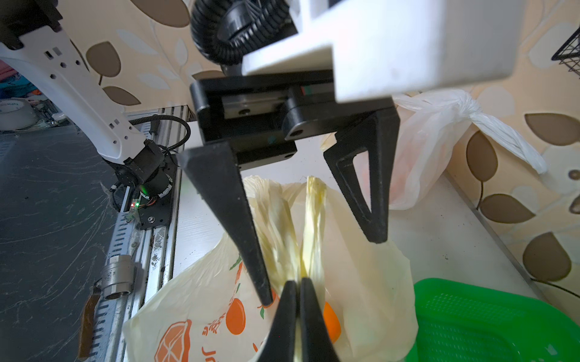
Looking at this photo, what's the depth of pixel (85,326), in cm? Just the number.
36.3

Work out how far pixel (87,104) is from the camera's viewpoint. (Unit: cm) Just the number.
31.1

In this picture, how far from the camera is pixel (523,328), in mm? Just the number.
345

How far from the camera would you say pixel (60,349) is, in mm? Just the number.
345

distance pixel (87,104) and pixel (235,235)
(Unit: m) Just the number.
0.384

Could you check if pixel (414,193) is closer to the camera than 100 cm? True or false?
true

